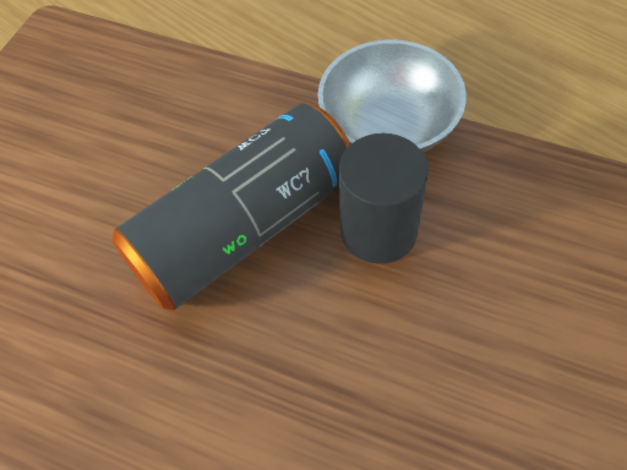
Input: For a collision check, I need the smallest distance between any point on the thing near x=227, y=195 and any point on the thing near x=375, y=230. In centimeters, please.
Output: 0.5
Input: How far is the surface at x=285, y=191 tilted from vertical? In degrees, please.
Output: 37
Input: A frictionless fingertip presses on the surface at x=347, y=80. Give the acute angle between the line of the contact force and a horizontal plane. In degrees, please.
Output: 33
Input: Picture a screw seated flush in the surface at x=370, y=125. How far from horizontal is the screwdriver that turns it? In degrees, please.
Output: 90
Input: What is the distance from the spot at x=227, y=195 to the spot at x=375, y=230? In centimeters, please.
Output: 7.9
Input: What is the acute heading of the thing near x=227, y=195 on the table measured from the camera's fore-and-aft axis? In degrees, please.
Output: 55
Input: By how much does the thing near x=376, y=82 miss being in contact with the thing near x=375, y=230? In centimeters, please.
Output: 1.2
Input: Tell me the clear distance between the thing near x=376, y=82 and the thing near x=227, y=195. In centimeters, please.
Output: 0.4
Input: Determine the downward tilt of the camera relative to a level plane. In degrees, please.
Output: 60
